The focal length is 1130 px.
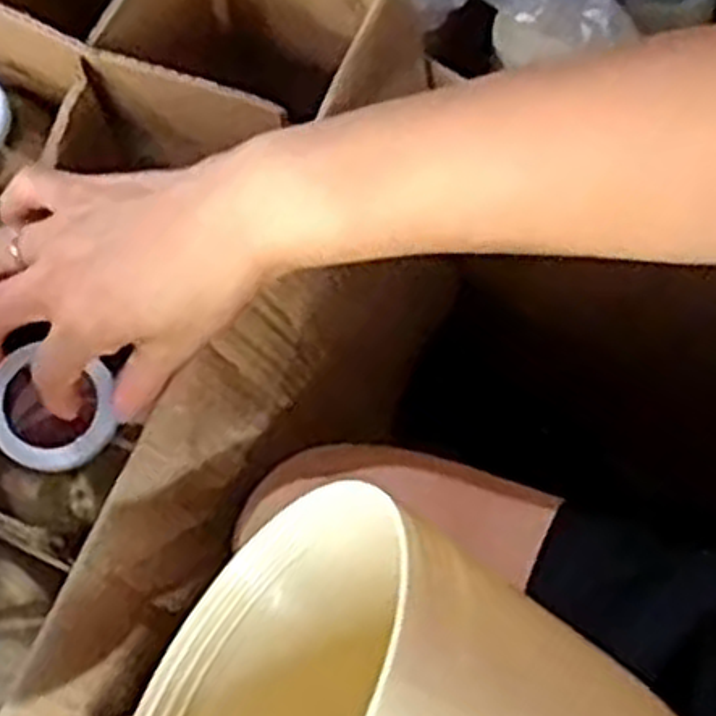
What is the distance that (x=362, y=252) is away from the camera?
0.409 m

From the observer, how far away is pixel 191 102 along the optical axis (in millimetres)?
548

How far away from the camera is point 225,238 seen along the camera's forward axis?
41.1cm

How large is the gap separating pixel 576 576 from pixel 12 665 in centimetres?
25.2

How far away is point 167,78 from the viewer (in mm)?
539

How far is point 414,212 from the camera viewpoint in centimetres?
40.0

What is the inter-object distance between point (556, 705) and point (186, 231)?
0.208 meters

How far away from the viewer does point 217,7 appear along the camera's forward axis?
66.1 centimetres

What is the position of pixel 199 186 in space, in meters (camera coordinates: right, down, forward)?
(-0.060, -0.064, 0.419)

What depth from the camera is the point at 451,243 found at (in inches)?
16.01

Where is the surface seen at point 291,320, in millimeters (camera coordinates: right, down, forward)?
(-32, -18, 534)

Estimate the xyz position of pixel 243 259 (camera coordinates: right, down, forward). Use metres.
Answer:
(-0.042, -0.037, 0.413)

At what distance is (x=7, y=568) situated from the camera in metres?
0.522

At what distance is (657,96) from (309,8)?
31.1cm

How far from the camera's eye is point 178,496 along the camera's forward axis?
1.610 ft

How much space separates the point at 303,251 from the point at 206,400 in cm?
11.2

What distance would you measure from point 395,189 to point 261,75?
0.327m

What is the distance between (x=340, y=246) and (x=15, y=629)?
243 mm
